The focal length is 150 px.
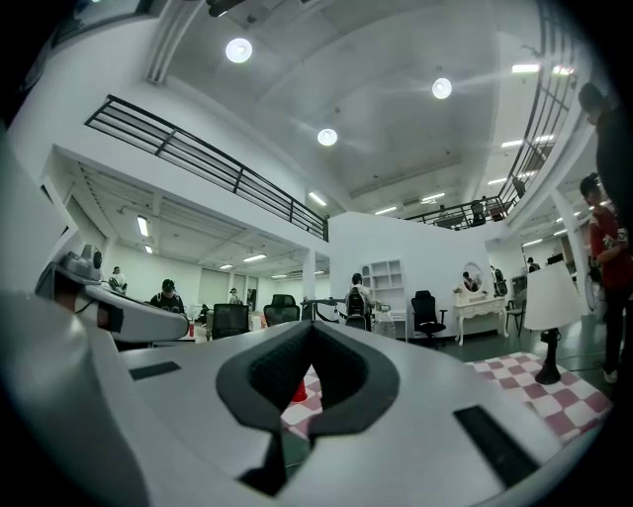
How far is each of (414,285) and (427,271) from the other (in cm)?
41.6

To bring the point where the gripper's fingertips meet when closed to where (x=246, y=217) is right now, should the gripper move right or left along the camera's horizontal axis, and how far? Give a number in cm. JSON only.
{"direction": "left", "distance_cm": 120.7}

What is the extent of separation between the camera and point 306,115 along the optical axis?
3.291 m

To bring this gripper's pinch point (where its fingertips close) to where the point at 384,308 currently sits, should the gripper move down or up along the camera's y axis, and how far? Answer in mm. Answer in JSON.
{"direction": "down", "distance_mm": 215}

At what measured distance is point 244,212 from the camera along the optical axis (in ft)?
8.415

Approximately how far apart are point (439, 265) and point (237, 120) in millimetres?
5720

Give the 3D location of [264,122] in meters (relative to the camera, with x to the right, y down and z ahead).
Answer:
(-1.358, -3.567, 3.354)

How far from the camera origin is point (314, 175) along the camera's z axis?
4.876 metres

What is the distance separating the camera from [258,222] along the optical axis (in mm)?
2781

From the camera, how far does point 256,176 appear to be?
10.036ft

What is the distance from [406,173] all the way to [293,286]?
7.227 meters

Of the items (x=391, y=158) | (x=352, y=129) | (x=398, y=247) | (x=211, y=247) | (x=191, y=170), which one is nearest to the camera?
(x=191, y=170)

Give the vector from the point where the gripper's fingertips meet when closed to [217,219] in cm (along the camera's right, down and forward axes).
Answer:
(-201.9, -68.5, 271.7)

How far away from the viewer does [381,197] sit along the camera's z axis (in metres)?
6.928

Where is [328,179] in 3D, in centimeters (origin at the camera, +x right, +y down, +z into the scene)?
(63.0, -275.6, 560.1)

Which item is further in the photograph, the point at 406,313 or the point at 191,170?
the point at 406,313

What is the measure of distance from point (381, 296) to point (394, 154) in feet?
16.200

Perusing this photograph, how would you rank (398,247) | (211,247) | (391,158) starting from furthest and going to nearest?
(391,158) > (211,247) > (398,247)

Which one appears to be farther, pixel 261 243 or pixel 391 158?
pixel 391 158

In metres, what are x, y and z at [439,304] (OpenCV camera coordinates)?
(2.619, 1.143, 2.449)

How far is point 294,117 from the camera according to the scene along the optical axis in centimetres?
332.7

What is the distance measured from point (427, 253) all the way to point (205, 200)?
4.442 m

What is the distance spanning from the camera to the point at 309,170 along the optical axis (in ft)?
15.481

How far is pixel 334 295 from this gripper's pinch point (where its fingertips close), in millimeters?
4108

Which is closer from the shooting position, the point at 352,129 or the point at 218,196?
the point at 218,196

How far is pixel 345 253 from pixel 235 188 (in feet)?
10.292

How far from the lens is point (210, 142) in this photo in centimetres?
232.4
